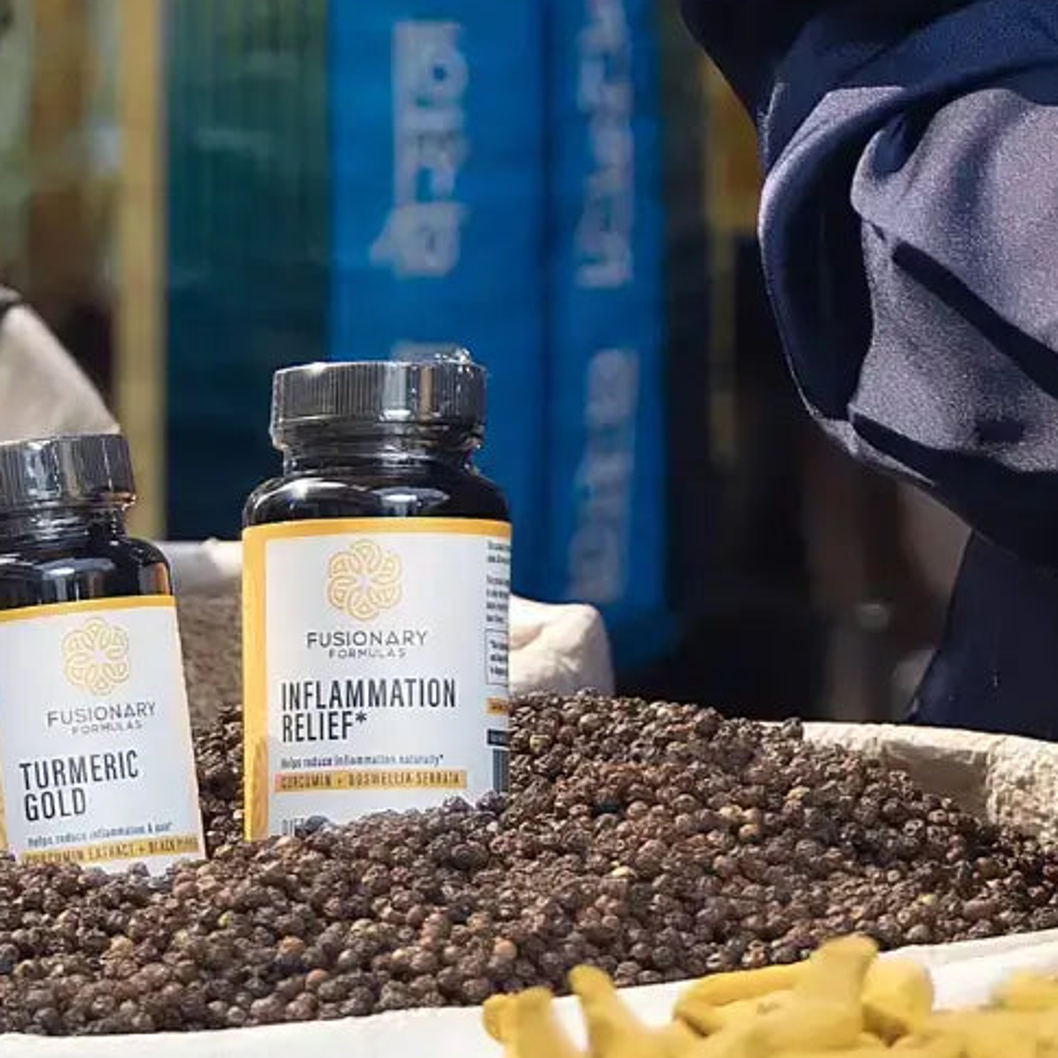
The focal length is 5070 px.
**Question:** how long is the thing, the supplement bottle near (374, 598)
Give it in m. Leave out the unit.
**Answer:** 0.11

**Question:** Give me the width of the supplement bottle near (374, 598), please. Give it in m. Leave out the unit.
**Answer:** 0.06

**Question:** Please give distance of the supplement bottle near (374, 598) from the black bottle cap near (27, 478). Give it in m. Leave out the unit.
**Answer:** 0.10

